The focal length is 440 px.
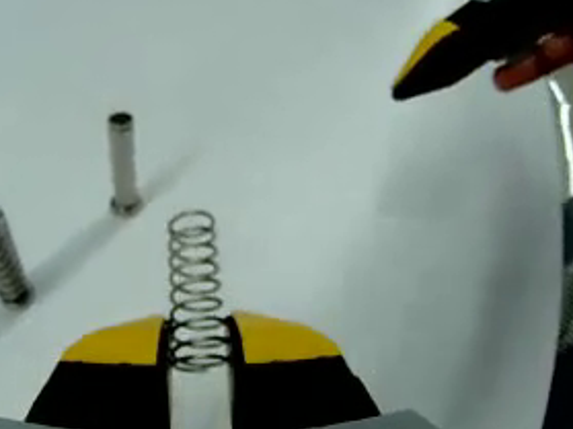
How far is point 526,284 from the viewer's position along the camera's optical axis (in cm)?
23.6

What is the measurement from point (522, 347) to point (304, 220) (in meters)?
0.145

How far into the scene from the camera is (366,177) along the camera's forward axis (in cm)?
27.3

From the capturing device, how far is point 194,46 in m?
0.346

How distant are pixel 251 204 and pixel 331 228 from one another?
0.151ft

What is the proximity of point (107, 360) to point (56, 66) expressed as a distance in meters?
0.288

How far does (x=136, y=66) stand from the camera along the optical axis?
309mm

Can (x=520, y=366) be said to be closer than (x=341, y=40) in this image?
Yes

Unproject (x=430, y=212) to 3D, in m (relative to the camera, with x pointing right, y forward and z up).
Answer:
(0.090, 0.263, -0.002)

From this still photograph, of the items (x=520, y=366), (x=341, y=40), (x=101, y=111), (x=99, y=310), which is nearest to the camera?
(x=99, y=310)

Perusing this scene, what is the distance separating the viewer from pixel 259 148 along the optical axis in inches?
10.68

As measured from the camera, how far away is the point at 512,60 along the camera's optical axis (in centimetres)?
20.5

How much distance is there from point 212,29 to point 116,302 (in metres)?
0.285

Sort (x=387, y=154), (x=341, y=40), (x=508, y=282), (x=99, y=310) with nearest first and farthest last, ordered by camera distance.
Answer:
(x=99, y=310) → (x=508, y=282) → (x=387, y=154) → (x=341, y=40)

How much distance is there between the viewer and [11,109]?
24.7 cm

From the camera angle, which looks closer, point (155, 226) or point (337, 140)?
point (155, 226)

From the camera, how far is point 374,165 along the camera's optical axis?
11.15 inches

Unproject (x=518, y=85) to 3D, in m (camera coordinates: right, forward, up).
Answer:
(0.132, 0.210, 0.061)

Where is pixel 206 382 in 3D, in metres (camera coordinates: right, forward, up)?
(-0.029, 0.169, -0.070)

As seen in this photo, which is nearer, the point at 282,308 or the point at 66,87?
the point at 282,308

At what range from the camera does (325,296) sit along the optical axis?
0.210 metres

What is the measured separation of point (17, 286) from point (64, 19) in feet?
0.992

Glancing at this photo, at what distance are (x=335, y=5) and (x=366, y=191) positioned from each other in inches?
12.38
